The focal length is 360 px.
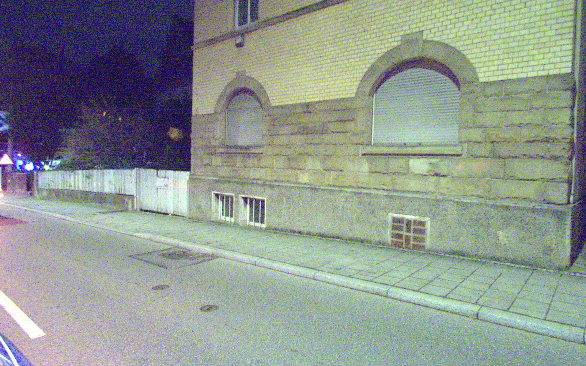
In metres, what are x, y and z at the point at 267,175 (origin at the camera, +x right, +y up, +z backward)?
(-0.63, 0.17, -8.84)

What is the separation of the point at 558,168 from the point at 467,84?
1.75 m

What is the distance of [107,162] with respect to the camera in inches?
628

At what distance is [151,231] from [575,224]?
8.41 metres

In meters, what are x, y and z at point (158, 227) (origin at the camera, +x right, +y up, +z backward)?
(-3.59, -1.14, -9.82)

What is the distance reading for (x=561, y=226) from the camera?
4.94 metres

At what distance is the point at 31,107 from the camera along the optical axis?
2974 centimetres

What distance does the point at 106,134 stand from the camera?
16.7 m

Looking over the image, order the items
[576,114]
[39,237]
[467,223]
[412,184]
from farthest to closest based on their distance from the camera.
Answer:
[39,237], [412,184], [467,223], [576,114]

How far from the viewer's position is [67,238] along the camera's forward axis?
28.4 ft

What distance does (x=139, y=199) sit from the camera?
13318mm

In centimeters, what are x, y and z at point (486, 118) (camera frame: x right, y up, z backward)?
(298, 96, -555)

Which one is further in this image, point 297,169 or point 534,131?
point 297,169

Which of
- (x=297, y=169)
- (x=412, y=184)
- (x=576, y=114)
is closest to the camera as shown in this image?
(x=576, y=114)

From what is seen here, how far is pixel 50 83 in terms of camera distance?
28.2m

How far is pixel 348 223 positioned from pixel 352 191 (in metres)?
0.63

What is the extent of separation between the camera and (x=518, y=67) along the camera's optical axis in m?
5.25

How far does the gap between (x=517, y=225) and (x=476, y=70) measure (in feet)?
7.68

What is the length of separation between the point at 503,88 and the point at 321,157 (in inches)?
139

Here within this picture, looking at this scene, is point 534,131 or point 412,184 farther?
point 412,184

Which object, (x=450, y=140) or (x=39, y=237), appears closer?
(x=450, y=140)

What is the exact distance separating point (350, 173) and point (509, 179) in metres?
2.78

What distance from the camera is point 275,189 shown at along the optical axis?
8561 mm
